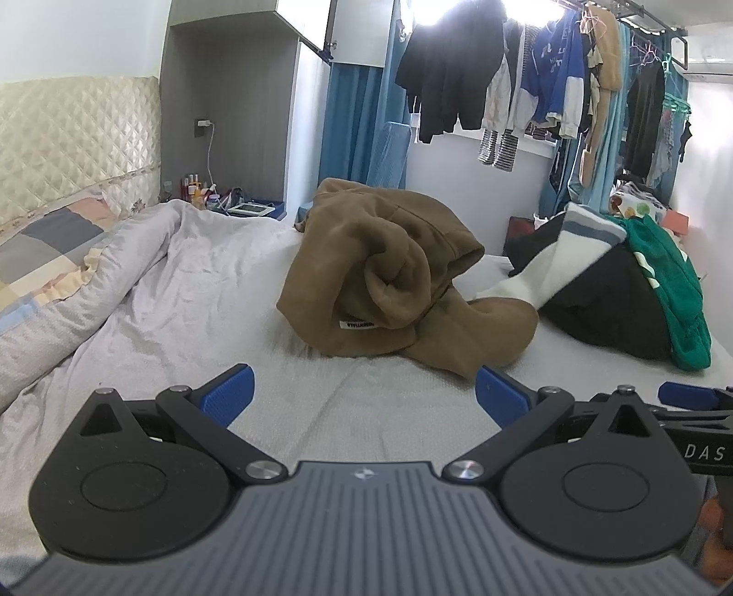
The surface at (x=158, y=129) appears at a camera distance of 44.0 inches.
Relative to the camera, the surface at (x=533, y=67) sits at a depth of 58.3 inches.
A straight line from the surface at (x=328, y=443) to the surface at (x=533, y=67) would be 80.8 inches long.
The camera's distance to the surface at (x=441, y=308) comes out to 25.2 inches.
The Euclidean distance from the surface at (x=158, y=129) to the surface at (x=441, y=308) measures 51.7 inches.
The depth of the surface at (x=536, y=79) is 59.1 inches.
